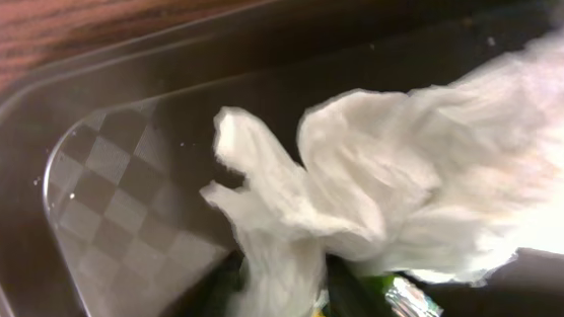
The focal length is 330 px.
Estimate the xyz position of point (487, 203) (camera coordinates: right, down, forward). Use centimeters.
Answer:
(4.6, 1.0, 7.3)

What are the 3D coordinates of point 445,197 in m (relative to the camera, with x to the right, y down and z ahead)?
(0.038, 0.009, 0.076)

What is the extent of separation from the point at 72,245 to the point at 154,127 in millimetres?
55

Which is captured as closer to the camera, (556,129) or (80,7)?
(556,129)

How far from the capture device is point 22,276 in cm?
11.1

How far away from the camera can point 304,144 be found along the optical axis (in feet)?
0.28

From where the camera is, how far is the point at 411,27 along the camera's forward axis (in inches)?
3.30

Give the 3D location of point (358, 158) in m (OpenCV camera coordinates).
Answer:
(0.018, 0.000, 0.080)

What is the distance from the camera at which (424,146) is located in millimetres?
78

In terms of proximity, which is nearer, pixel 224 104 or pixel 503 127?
pixel 503 127

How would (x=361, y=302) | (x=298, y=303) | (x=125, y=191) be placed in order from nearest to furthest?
(x=361, y=302), (x=298, y=303), (x=125, y=191)

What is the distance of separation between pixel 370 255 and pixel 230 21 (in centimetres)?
7.1

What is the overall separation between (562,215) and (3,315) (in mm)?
162

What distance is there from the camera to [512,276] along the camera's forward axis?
9.7 centimetres

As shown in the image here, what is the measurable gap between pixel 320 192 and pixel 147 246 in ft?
0.21

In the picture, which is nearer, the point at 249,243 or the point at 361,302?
the point at 361,302

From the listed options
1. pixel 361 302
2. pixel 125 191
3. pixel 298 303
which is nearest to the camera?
pixel 361 302

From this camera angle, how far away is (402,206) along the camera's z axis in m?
0.08

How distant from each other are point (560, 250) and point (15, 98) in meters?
0.15

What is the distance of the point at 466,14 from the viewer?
3.21 inches

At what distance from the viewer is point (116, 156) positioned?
0.338 ft

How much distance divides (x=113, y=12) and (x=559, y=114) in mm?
115

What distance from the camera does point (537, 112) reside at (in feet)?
0.23
